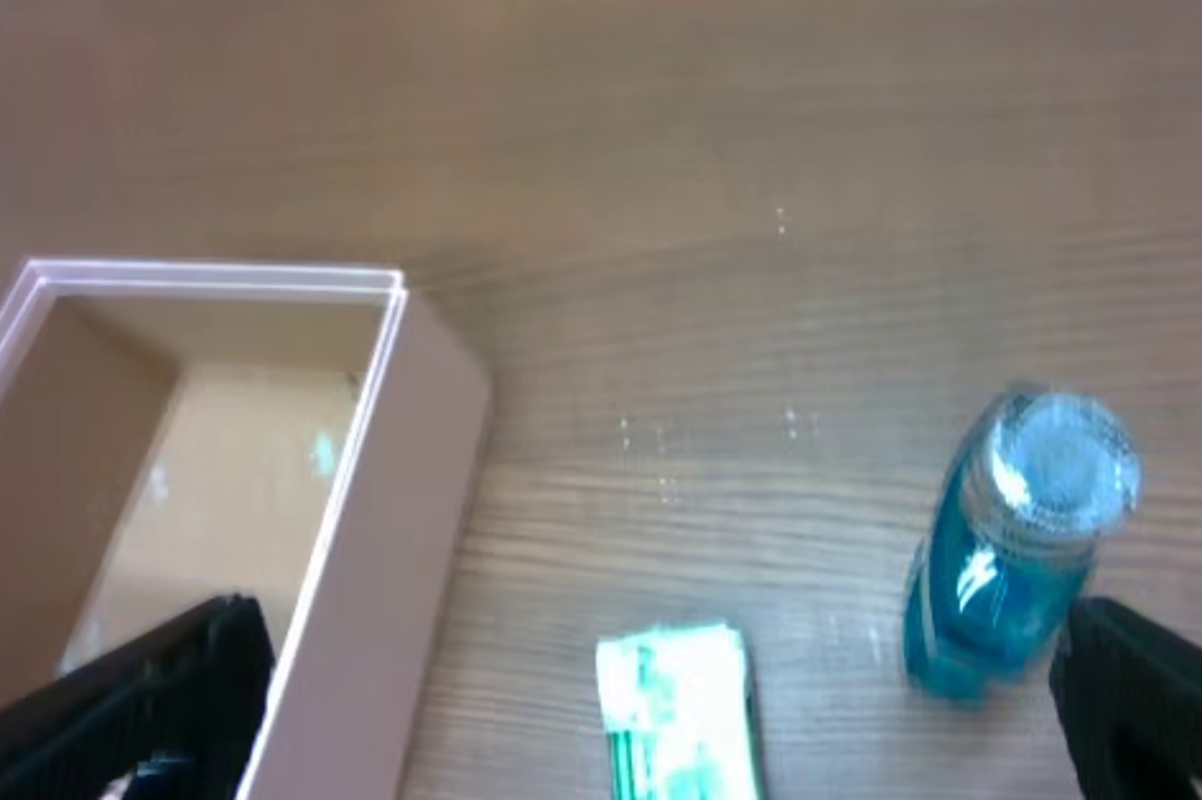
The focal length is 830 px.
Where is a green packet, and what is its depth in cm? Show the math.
Pixel: (671, 671)
Edge pixels: (604, 723), (748, 710)
Size in the image = √((748 - 604)² + (723 - 710)²) = 145 px
True size ≈ 5.3 cm
Distance from the camera = focal length × true size / size in the image = 830 × 5.3 / 145 = 30.3 cm
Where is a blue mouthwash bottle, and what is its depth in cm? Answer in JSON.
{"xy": [1045, 472], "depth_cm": 17.0}
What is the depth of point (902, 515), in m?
0.339
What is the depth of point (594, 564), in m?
0.356
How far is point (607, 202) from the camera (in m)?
0.441
